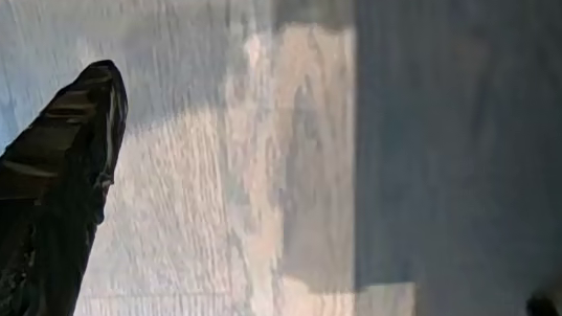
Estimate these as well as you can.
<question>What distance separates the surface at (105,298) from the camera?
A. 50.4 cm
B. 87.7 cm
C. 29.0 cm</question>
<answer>A</answer>
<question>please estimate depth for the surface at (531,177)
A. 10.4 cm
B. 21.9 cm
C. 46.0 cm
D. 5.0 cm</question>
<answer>C</answer>
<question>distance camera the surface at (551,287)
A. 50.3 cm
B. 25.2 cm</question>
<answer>A</answer>
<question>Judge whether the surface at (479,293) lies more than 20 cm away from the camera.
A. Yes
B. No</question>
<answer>A</answer>
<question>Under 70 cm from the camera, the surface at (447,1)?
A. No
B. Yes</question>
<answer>B</answer>
